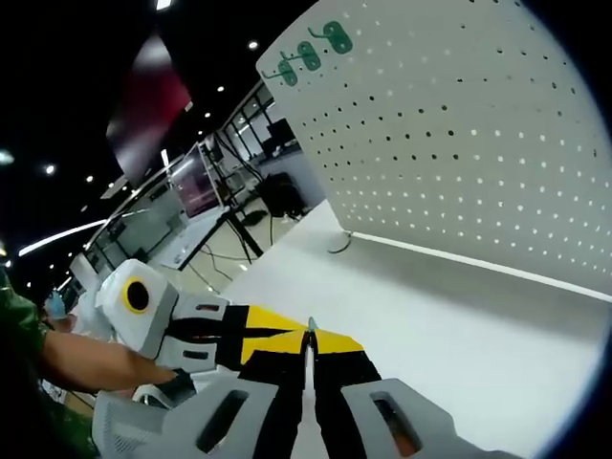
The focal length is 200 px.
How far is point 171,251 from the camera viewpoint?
2.113 ft

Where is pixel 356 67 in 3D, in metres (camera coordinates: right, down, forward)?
(0.051, -0.183, 0.157)

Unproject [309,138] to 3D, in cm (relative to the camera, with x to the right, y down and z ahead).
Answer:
(0.1, -15.7, 29.5)

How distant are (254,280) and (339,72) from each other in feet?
1.365

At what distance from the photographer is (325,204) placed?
577 mm

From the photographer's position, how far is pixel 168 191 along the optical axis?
15.672 feet

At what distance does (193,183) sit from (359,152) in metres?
0.620

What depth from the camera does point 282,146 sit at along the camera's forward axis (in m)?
2.608

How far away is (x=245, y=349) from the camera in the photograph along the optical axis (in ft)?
0.394

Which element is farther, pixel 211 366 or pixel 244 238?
pixel 244 238

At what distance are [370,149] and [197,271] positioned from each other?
3237mm

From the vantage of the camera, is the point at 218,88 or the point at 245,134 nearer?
the point at 218,88

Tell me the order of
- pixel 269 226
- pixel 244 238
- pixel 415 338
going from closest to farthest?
1. pixel 415 338
2. pixel 244 238
3. pixel 269 226

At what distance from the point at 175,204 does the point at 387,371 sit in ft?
20.690

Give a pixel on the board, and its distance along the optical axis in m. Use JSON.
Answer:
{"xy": [459, 152], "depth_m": 0.147}

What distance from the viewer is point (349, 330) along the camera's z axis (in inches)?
9.45

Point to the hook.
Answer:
[311, 324]

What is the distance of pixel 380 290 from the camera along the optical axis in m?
0.268

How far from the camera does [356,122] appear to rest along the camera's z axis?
8.52 inches
